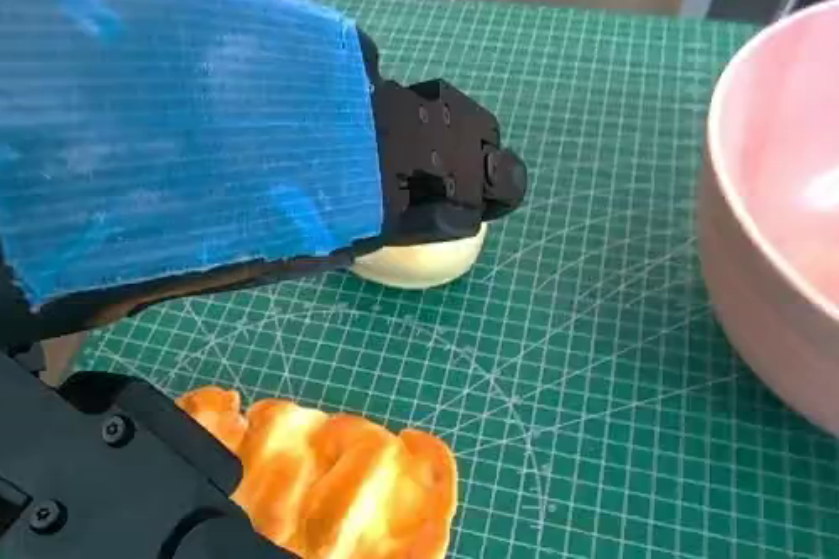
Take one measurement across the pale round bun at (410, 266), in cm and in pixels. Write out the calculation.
Real size ≈ 5.5 cm
Opposite edges: (364, 278), (481, 248)
Apparent size = √((481 - 364)² + (278 - 248)²) = 121 px
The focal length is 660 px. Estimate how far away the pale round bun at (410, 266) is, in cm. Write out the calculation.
Depth = focal length × real size / apparent size = 660 × 5.5 / 121 = 30.0 cm
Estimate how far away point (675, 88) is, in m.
0.38
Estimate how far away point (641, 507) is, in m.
0.25
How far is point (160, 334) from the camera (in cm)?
30.3
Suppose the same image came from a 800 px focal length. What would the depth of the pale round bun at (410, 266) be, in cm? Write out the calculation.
Depth = focal length × real size / apparent size = 800 × 5.5 / 121 = 36.4 cm
